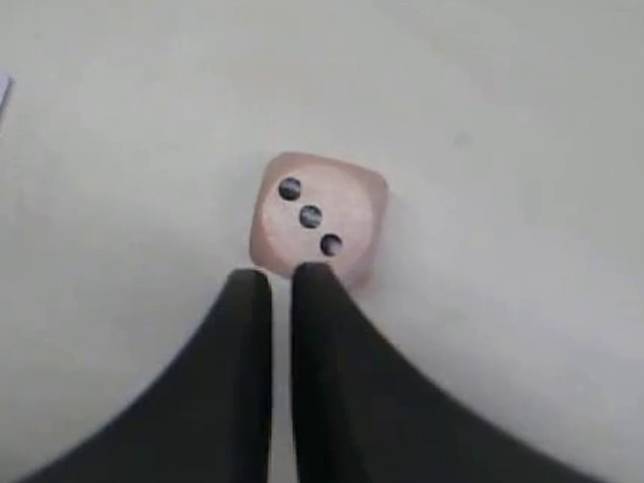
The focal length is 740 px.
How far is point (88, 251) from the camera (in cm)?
20.3
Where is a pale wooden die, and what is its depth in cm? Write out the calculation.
Position in the image: (320, 207)
Opposite edges: (257, 206), (379, 233)
Size in the image = sqrt((379 - 257)**2 + (233 - 206)**2) = 125 px
True size ~ 2.9 cm
Distance from the camera = focal length * true size / size in the image = 740 * 2.9 / 125 = 17.2 cm
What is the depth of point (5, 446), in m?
0.194
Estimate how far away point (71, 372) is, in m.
0.197
